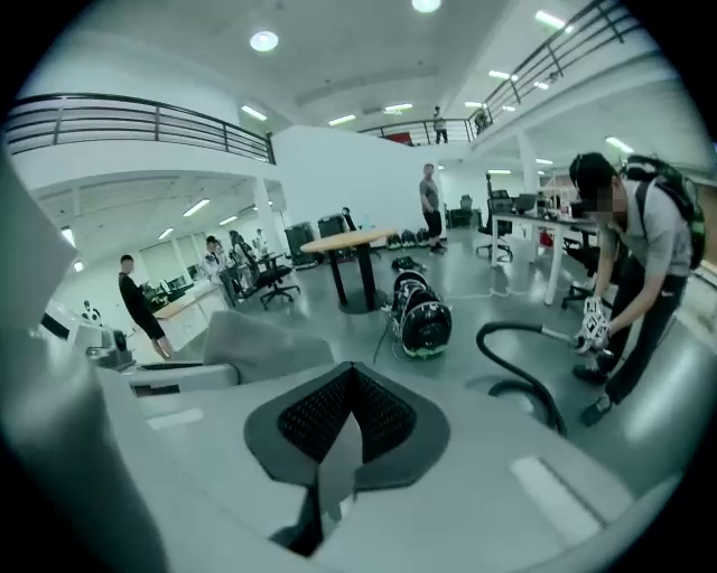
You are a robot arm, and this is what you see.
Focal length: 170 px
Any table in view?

yes

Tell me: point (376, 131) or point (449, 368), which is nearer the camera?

point (449, 368)

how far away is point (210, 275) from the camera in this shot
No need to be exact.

8ft

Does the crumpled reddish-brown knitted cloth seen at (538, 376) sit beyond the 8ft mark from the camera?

I can't spot any crumpled reddish-brown knitted cloth.

